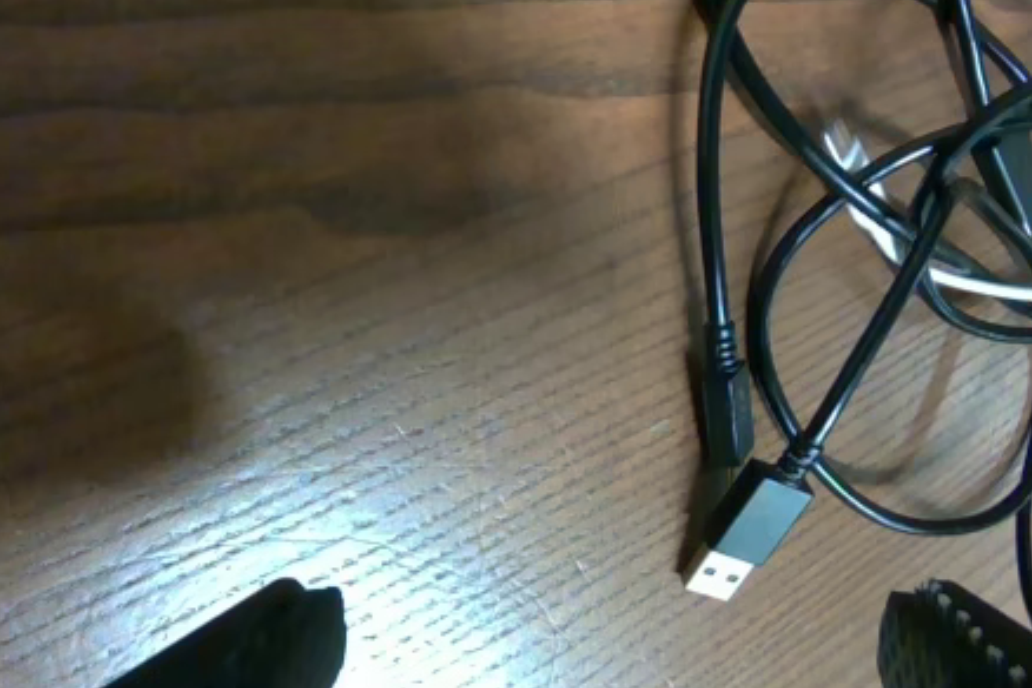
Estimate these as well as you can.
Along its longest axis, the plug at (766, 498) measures 35 mm.
